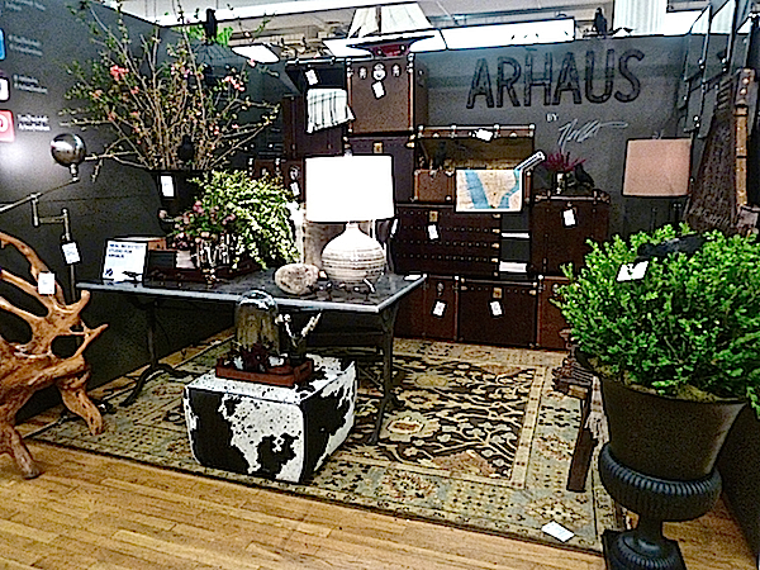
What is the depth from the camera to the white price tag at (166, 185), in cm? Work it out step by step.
Edges: (166, 174), (168, 198)
Physical size across the line of sight ≈ 13.7 cm
Size in the image = √((168 - 166)² + (198 - 174)²) = 24 px
Focal length ≈ 550 px
Depth = focal length × physical size / size in the image = 550 × 13.7 / 24 = 314.0 cm
